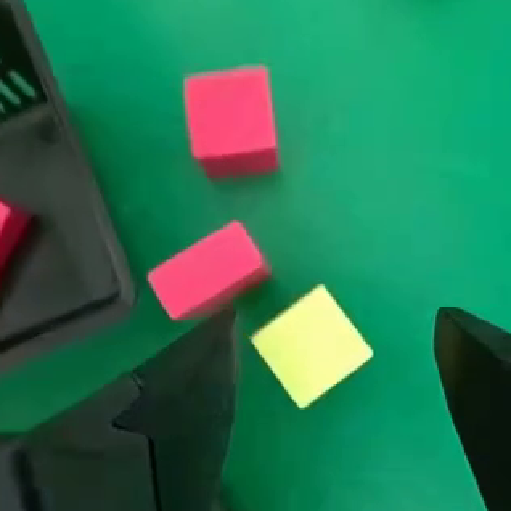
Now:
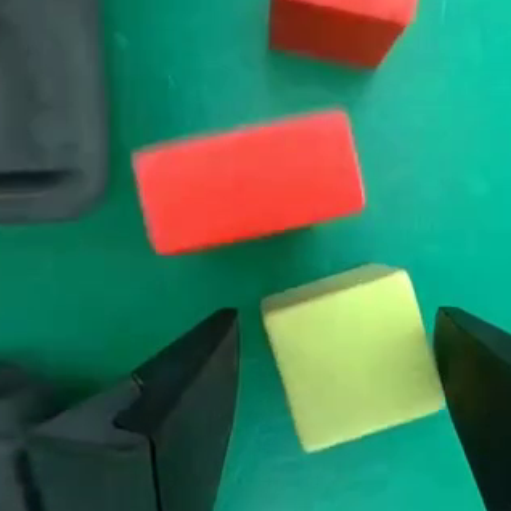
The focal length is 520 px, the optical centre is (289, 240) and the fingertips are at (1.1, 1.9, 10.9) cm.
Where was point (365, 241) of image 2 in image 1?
[304, 275]
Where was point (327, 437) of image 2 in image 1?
[310, 395]
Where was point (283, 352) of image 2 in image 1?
[265, 355]
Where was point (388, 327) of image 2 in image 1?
[324, 319]
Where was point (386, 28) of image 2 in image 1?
[267, 151]
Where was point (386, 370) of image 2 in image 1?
[332, 343]
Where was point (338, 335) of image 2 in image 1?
[296, 334]
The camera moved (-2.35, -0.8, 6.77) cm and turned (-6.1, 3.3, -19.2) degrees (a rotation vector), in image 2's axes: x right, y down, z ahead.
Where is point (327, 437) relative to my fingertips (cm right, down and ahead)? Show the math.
Match in image 1: (310, 395)
Lens distortion: small
Without the rotation = (310, 395) rotated by (6.1, -3.3, 19.2) degrees = (239, 331)
Parallax in y = 331 - 437 = -106 px
Pixels from centre = 331 - 240 = 91 px
Depth = (focal length × move down - pixels from centre × move ahead) / parallax = (520 × (-0.8) - 91 × 6.77) / (-106) = (-416 - 616.07) / (-106) = -1032.07 / (-106) = 9.7 cm
Right of the camera = (x - centre x) × depth / focal length = (327 - 289) × 9.7 / 520 = 0.7 cm
Down from the camera = (y - centre y) × depth / focal length = (437 - 240) × 9.7 / 520 = 3.7 cm
Offset = (right, down, depth) - fingertips = (0.7, 3.7, 9.7) - (1.1, 1.9, 10.9) = (-0.4, 1.8, -1.2) cm
Between the fingers? maybe
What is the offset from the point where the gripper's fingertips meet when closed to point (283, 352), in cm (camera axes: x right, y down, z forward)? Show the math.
Match in image 1: (265, 355)
Lens distortion: small
Without the rotation = (265, 355) rotated by (6.1, -3.3, 19.2) degrees = (209, 281)
Parallax in x = 209 - 283 = -74 px
Pixels from centre = 209 - 289 = -80 px
Depth = (focal length × move right - pixels from centre × move ahead) / parallax = (520 × (-2.35) - (-80) × 6.77) / (-74) = (-1222 - (-541.6)) / (-74) = -680.4 / (-74) = 9.2 cm
Right of the camera = (x - centre x) × depth / focal length = (283 - 289) × 9.2 / 520 = -0.1 cm
Down from the camera = (y - centre y) × depth / focal length = (352 - 240) × 9.2 / 520 = 2.0 cm
Offset = (right, down, depth) - fingertips = (-0.1, 2.0, 9.2) - (1.1, 1.9, 10.9) = (-1.2, 0.1, -1.7) cm
Between the fingers? yes
